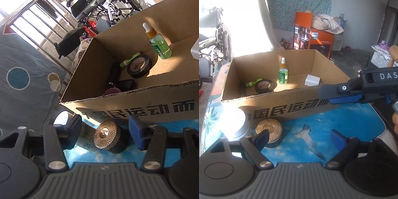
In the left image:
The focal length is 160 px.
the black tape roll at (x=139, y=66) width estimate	6.6 cm
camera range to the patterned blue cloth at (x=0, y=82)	117.7 cm
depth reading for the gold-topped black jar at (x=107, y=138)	28.4 cm
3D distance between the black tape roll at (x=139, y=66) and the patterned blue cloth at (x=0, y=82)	124.2 cm
